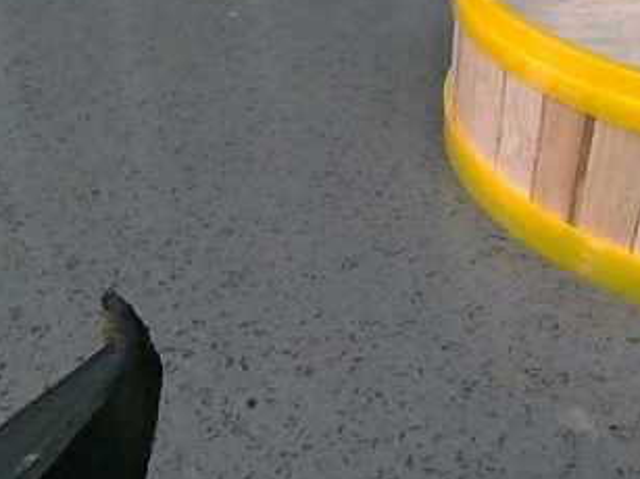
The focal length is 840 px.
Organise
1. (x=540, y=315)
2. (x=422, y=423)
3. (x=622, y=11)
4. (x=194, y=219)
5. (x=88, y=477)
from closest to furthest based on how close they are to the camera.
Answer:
(x=88, y=477)
(x=422, y=423)
(x=540, y=315)
(x=194, y=219)
(x=622, y=11)

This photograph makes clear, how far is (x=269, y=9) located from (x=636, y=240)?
25.4 cm

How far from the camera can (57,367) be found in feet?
0.700

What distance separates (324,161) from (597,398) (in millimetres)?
133

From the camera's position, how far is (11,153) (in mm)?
300

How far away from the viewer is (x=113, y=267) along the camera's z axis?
245mm

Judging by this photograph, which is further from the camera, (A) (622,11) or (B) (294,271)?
(A) (622,11)

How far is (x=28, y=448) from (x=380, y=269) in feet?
0.547

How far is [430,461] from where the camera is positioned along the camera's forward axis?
0.604ft

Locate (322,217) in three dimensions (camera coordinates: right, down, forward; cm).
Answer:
(0.1, -0.7, 26.2)

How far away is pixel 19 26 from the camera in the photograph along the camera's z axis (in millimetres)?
399

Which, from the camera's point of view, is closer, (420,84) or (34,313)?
(34,313)

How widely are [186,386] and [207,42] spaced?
0.214 m

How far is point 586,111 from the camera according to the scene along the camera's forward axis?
0.684 feet

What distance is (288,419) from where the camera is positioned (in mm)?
196

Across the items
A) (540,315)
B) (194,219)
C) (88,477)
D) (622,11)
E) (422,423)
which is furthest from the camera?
(622,11)

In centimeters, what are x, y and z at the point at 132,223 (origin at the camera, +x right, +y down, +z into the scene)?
(-5.6, -0.5, 26.3)

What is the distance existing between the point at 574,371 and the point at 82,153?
0.184 m

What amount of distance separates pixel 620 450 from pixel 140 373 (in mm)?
129

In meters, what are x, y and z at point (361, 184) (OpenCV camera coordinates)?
(0.014, -0.019, 0.278)

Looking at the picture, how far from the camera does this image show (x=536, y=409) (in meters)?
0.195

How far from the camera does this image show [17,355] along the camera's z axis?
0.217 metres

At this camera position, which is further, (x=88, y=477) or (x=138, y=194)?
(x=138, y=194)
